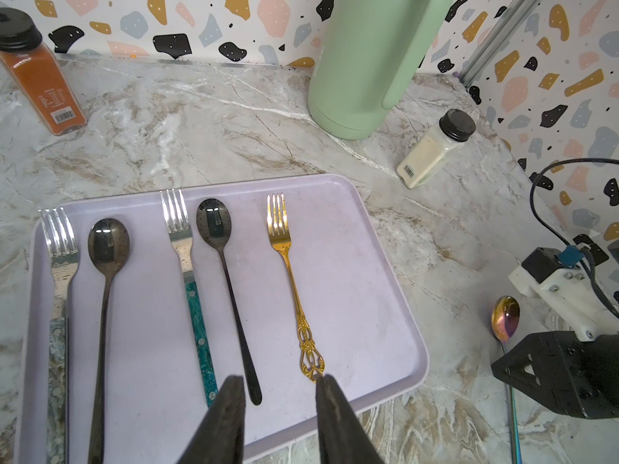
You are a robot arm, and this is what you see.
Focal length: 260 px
Left or right of the claw is the gold fork?
A: right
B: left
Answer:
A
How far apart sideways are the gripper tips and the black spoon at (212, 215), and in what direction?
A: right 8.2 centimetres
B: left 8.2 centimetres
Answer:
B
Exercise: find the lateral displacement from the fingertips to the lilac tray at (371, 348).
A: left 9.7 centimetres
B: right 9.7 centimetres
Answer:
B
the teal handle at (191, 289) less than 10 centimetres from the end effector fingertips
A: Yes
B: No
Answer:
B
What's the approach-axis offset to the lilac tray from the fingertips?
A: 29.6 centimetres
B: 20.6 centimetres
C: 14.3 centimetres
Answer:
C
How far must I push the gripper forward so the fingertips line up with the gold fork?
A: 6.8 centimetres
B: 12.4 centimetres
Answer:
B
